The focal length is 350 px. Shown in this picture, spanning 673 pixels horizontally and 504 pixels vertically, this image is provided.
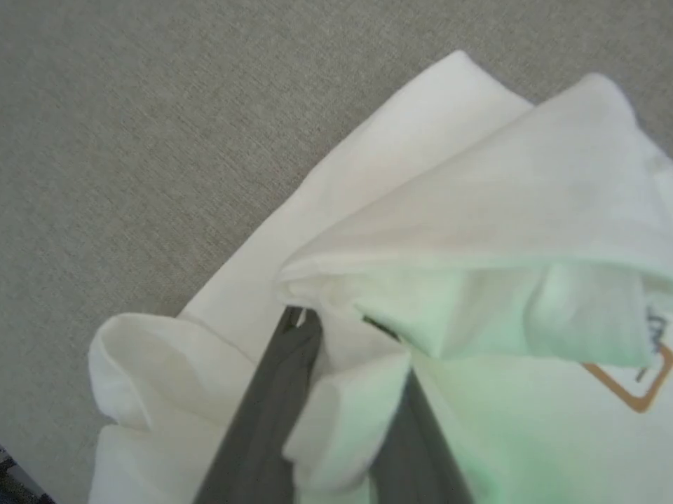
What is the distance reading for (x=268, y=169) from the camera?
13.2 cm

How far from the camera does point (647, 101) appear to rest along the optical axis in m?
0.129

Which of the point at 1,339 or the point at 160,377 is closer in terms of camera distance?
the point at 160,377

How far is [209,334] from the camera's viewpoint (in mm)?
126

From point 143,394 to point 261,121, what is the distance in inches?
4.24

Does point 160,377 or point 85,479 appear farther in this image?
point 85,479

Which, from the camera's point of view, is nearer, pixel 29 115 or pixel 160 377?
pixel 160 377

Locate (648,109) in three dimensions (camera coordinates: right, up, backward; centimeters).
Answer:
(11.6, 5.3, -12.9)

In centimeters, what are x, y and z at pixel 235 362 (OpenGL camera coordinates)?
(-3.7, -4.1, -12.6)

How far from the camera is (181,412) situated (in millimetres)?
118

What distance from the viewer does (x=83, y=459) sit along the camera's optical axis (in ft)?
0.467

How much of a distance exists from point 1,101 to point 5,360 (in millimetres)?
117

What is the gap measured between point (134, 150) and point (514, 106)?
0.148 meters

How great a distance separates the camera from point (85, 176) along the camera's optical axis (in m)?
0.136

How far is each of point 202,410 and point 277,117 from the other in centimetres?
11.2

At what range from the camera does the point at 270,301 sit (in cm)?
13.0

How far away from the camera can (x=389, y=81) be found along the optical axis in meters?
0.132

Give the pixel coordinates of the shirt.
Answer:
(468, 174)
